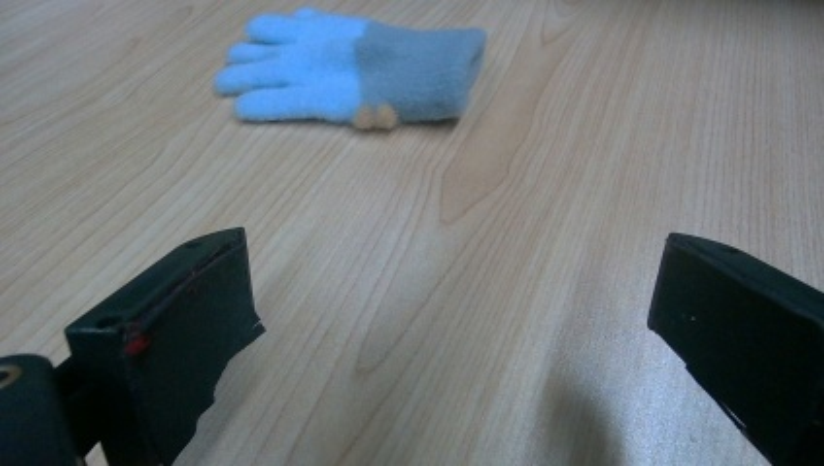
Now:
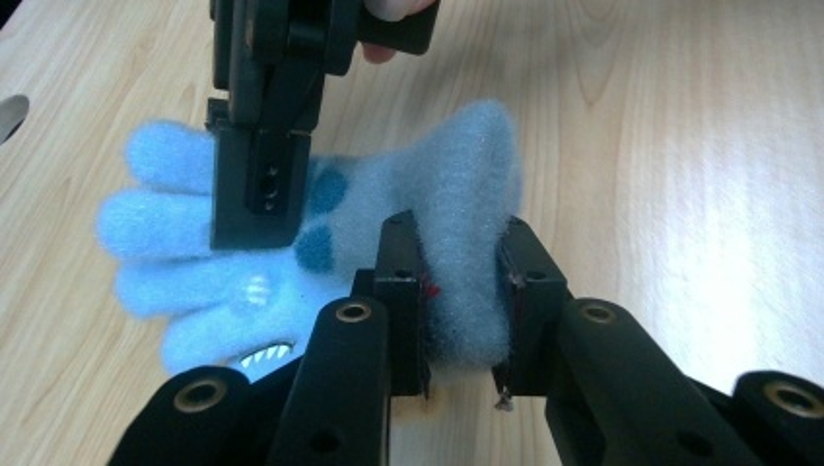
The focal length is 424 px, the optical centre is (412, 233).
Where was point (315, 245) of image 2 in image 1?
moved
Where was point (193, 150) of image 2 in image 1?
moved
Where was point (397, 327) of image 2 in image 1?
moved
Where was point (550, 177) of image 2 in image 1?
[498, 74]
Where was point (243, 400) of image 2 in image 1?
on the gripper
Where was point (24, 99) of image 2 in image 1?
out of view
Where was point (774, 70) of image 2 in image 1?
[679, 53]
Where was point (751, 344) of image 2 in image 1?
[609, 187]
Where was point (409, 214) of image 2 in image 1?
moved
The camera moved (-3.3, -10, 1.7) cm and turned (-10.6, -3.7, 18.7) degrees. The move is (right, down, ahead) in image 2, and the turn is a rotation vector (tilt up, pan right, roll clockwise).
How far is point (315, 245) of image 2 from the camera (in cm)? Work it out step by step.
Match in image 1: it moved, so can't triangulate
Depth by eye: about 10.3 cm
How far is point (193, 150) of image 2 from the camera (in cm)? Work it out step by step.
Match in image 1: it moved, so can't triangulate
Depth by eye: about 12.3 cm
